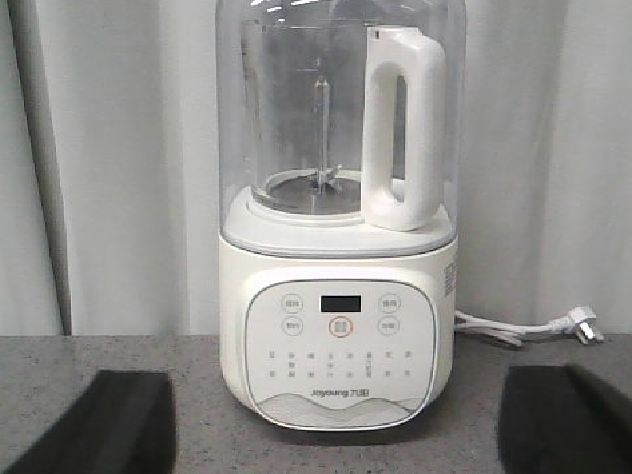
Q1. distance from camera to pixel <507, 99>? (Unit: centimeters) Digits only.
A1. 63.7

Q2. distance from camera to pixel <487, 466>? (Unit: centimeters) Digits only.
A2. 51.5

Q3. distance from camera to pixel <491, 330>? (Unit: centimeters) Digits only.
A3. 68.0

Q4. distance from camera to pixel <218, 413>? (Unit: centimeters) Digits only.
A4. 58.7

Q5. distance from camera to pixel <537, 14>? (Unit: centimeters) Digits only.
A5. 61.6

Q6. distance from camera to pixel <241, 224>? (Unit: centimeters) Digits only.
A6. 53.1

